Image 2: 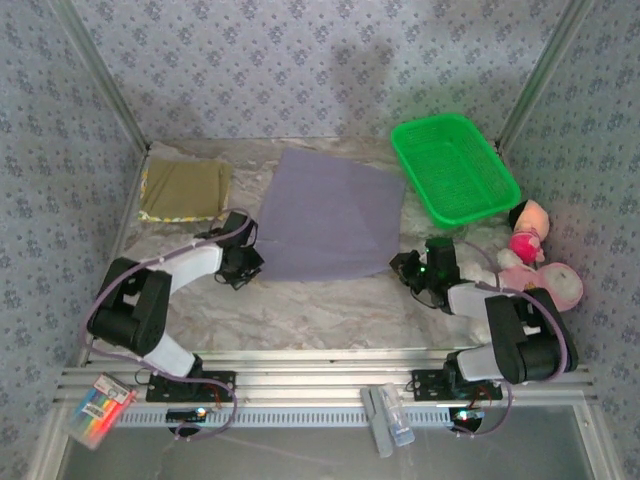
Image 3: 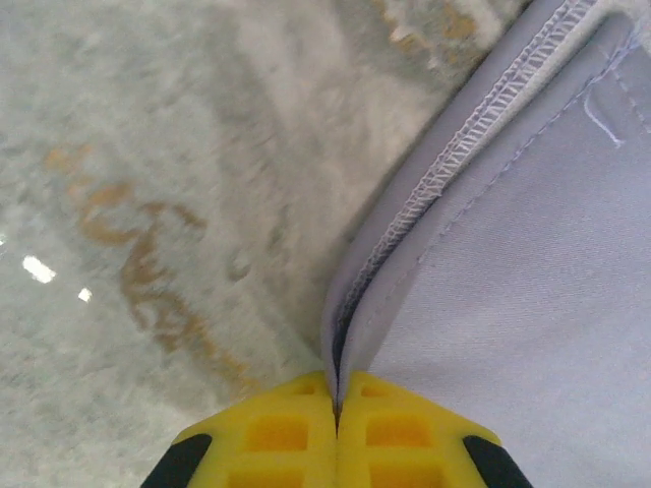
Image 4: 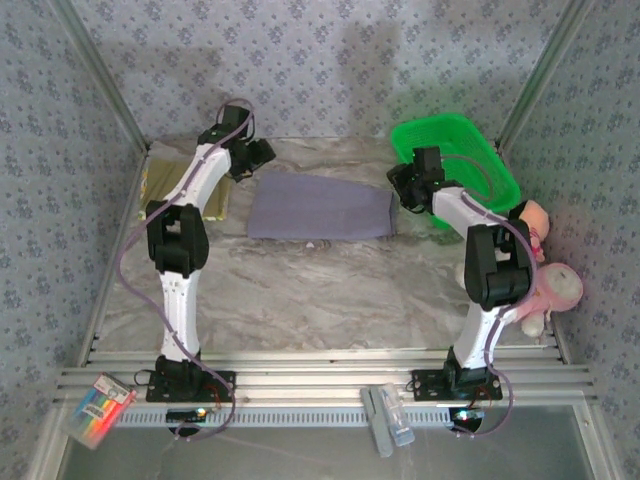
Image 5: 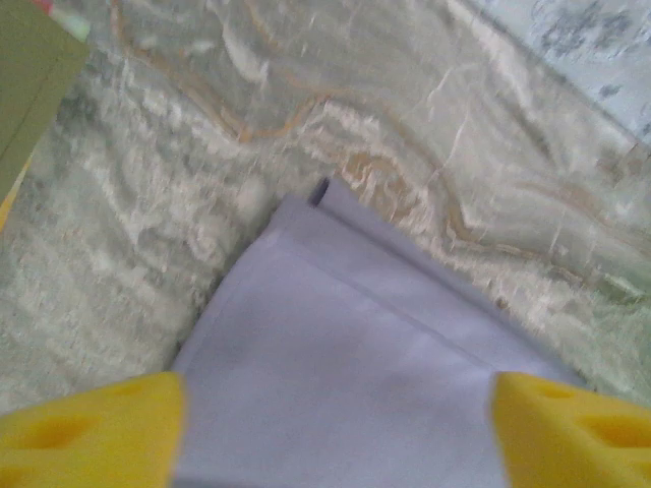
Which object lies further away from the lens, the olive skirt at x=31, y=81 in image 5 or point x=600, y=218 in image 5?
Point x=600, y=218 in image 5 is the farther one.
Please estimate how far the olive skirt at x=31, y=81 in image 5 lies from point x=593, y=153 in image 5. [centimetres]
About 33.6 cm, straight-line.
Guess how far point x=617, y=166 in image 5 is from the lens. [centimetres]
Somewhere near 30.3 cm.
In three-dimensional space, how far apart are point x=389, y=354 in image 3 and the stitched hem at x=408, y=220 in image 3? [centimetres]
Approximately 3.4 cm.
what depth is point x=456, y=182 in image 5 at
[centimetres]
It's roughly 24.6 cm from the lens.
